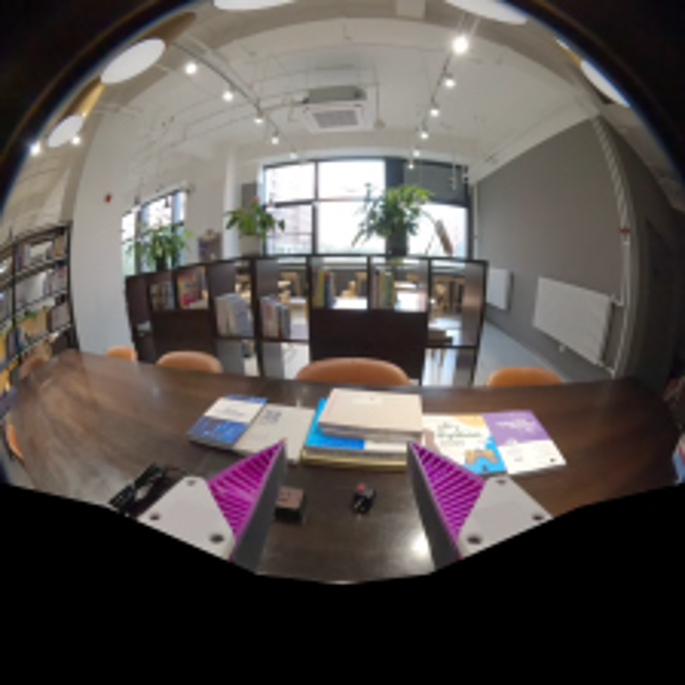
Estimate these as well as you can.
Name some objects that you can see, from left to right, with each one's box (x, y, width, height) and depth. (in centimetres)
1. orange chair: [104, 346, 34, 15], 120.5 cm
2. black bookshelf: [125, 254, 361, 131], 171.1 cm
3. green potted plant: [128, 223, 65, 49], 180.6 cm
4. orange chair: [156, 352, 67, 21], 109.4 cm
5. blue book: [187, 394, 79, 56], 68.3 cm
6. white book: [232, 404, 83, 61], 69.2 cm
7. small black box: [275, 486, 31, 37], 41.1 cm
8. orange chair: [297, 358, 113, 27], 103.0 cm
9. blue book: [306, 398, 101, 58], 58.2 cm
10. beige book: [318, 388, 104, 52], 62.8 cm
11. green potted plant: [352, 183, 82, 74], 155.0 cm
12. small black red object: [352, 483, 24, 31], 44.0 cm
13. purple book: [483, 410, 83, 67], 53.2 cm
14. orange chair: [486, 367, 77, 21], 93.9 cm
15. white radiator: [486, 266, 25, 43], 433.0 cm

